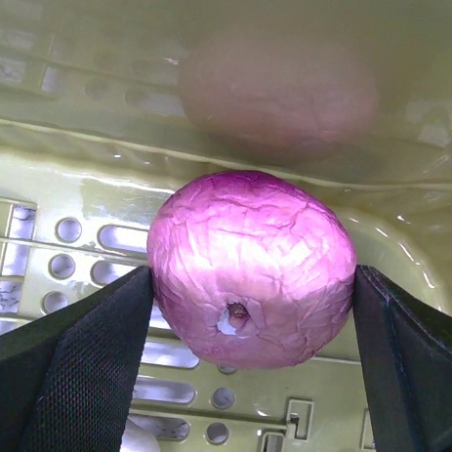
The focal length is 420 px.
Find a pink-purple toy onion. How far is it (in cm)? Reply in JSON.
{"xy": [250, 246], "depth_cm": 12.0}
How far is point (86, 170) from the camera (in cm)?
18.3
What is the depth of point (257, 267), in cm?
11.9
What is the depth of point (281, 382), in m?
0.193
